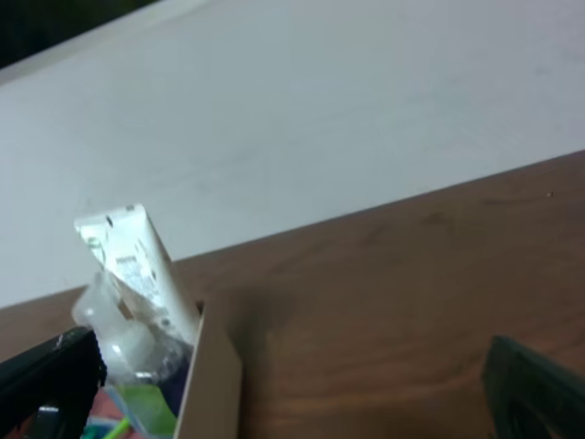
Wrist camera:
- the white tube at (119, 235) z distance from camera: 32 cm.
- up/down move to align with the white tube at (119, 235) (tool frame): 7 cm down.
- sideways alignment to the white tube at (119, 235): 14 cm left.
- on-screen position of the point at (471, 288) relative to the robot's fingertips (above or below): Above.
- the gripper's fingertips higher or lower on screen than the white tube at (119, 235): Lower.
